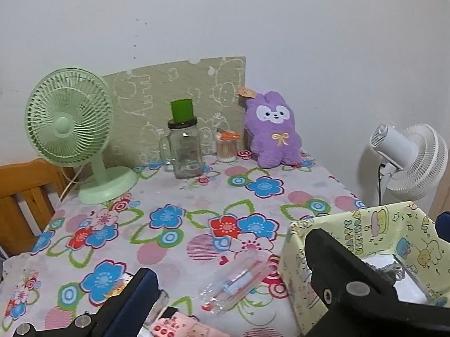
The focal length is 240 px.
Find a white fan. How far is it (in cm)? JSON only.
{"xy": [414, 160], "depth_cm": 66.4}
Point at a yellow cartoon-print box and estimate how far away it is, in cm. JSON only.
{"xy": [436, 243], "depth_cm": 24.3}
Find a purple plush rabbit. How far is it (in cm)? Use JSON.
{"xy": [274, 130], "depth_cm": 59.3}
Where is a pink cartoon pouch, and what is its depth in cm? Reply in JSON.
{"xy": [193, 336], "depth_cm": 23.9}
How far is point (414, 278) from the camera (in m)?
0.282
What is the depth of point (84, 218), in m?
0.447
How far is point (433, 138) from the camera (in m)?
0.605
